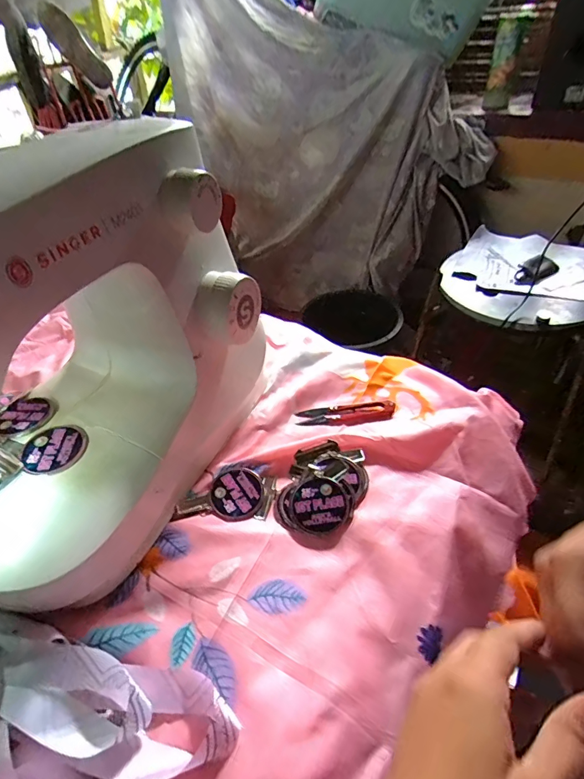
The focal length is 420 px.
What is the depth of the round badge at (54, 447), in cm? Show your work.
Edges: (20, 461), (88, 439)
Actual span ~ 5.8 cm
Span in pixels = sqrt((88 - 20)**2 + (461 - 439)**2) = 71 px
Distance = focal length * actual span / span in pixels = 420 * 5.8 / 71 = 34.3 cm
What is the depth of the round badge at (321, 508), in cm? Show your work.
Edges: (289, 505), (352, 505)
Actual span ~ 5.5 cm
Span in pixels = 352 - 289 = 63 px
Distance = focal length * actual span / span in pixels = 420 * 5.5 / 63 = 36.7 cm
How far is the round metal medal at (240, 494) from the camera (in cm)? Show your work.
Edges: (208, 494), (265, 494)
Actual span ~ 5.2 cm
Span in pixels = 265 - 208 = 57 px
Distance = focal length * actual span / span in pixels = 420 * 5.2 / 57 = 38.3 cm
